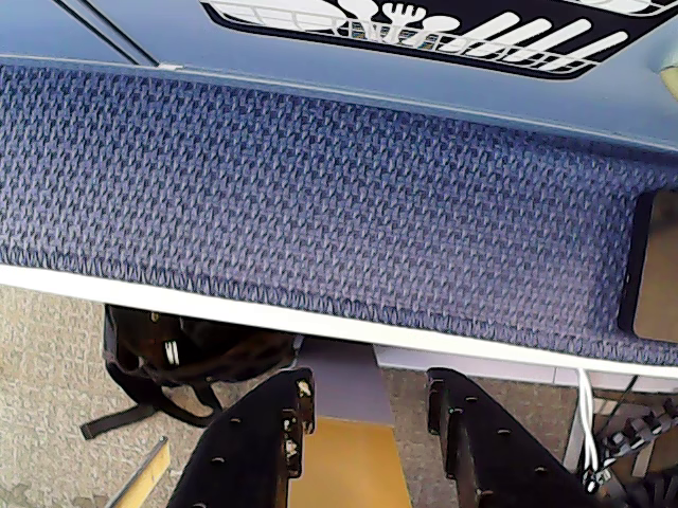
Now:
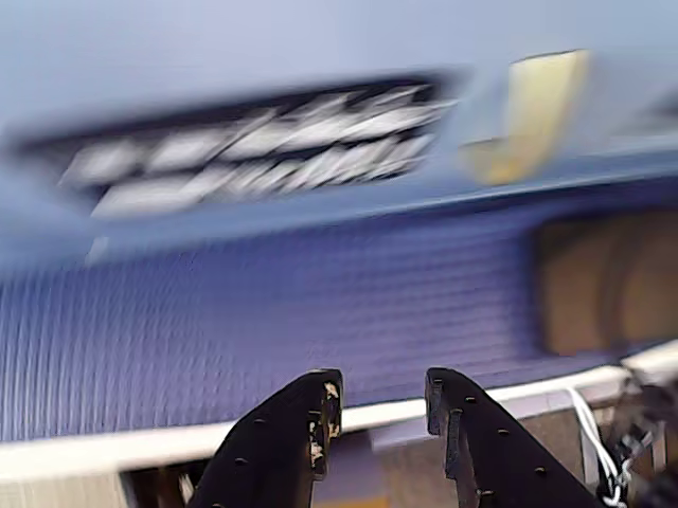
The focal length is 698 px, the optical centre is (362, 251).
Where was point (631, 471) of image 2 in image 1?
[610, 470]
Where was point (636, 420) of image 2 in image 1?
[634, 422]
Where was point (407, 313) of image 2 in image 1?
[493, 242]
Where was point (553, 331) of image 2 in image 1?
[642, 311]
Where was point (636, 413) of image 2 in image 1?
[636, 415]
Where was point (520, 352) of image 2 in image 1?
[601, 323]
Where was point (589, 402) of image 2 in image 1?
[593, 389]
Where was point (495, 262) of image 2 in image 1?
[606, 216]
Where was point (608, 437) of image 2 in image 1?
[600, 429]
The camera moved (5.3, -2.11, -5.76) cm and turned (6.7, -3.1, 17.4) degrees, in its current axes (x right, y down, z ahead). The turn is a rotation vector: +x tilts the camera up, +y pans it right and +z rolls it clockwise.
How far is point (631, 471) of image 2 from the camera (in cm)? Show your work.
In image 1: (610, 470)
Lens distortion: too large to triangulate
Depth ≈ 56.5 cm
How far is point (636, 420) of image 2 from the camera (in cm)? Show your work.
In image 1: (634, 422)
Lens distortion: too large to triangulate
Depth ≈ 56.3 cm
